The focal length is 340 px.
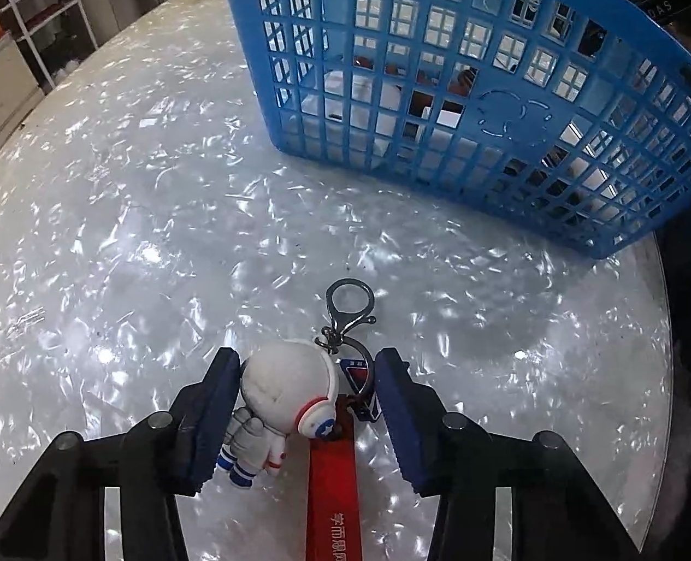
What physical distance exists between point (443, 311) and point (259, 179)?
115 mm

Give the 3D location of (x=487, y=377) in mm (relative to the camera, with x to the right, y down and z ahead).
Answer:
(64, 43, 136)

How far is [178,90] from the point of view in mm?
205

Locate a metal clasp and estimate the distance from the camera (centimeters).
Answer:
(347, 309), 14.5 centimeters

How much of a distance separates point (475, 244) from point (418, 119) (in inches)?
2.84

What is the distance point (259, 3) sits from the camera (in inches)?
3.41

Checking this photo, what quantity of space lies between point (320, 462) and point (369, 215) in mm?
115

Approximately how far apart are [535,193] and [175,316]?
17.8 cm

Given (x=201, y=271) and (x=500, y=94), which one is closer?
(x=500, y=94)

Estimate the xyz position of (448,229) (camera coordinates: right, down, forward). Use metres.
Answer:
(0.054, -0.026, 0.166)

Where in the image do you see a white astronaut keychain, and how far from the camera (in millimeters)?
[283, 402], 95 millimeters

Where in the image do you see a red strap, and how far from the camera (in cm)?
(335, 525), 8.3 cm

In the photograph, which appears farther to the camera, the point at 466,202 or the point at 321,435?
the point at 466,202

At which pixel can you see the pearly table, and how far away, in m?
(100, 263), 0.143 m

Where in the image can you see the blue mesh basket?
(456,88)

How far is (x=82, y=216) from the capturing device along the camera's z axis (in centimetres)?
15.3

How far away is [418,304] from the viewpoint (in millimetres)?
148

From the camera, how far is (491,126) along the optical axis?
0.365 feet

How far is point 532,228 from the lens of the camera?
0.546 ft

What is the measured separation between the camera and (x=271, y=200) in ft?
0.542

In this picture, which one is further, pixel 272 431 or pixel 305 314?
pixel 305 314

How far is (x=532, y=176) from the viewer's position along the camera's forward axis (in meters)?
0.133
